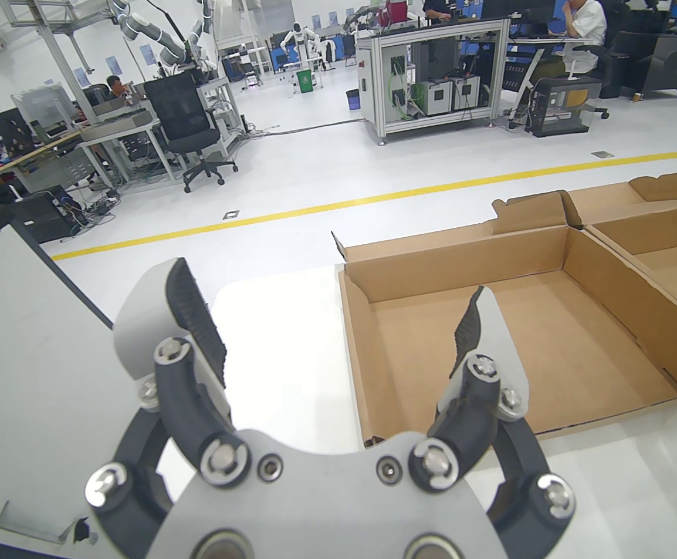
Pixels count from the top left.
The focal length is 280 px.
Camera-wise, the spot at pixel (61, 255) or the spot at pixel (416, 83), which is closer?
Looking at the spot at pixel (61, 255) and the spot at pixel (416, 83), what sits nearer the lens is the spot at pixel (61, 255).
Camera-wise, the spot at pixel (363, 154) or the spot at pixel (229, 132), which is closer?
Looking at the spot at pixel (363, 154) and the spot at pixel (229, 132), what sits nearer the lens is the spot at pixel (363, 154).
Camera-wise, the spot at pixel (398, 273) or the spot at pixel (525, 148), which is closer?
Looking at the spot at pixel (398, 273) and the spot at pixel (525, 148), what sits nearer the lens is the spot at pixel (398, 273).
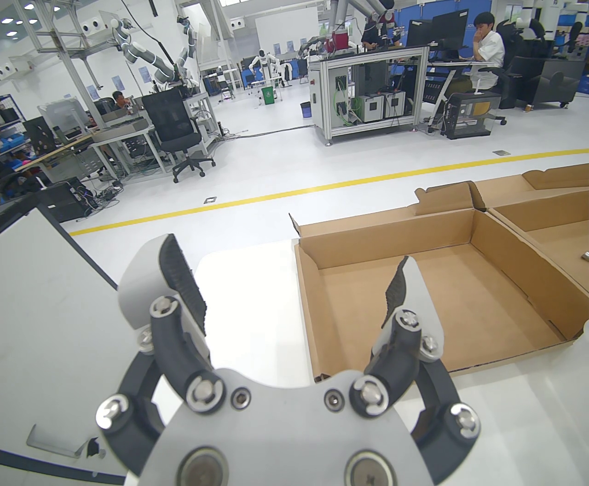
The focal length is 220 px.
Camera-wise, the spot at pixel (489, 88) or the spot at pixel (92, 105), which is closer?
Looking at the spot at pixel (489, 88) and the spot at pixel (92, 105), what sits nearer the lens is the spot at pixel (489, 88).
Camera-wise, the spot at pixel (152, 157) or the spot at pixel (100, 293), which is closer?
Looking at the spot at pixel (152, 157) and the spot at pixel (100, 293), what sits nearer the lens is the spot at pixel (100, 293).
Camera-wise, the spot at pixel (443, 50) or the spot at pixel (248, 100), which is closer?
Looking at the spot at pixel (443, 50) and the spot at pixel (248, 100), what sits nearer the lens is the spot at pixel (443, 50).
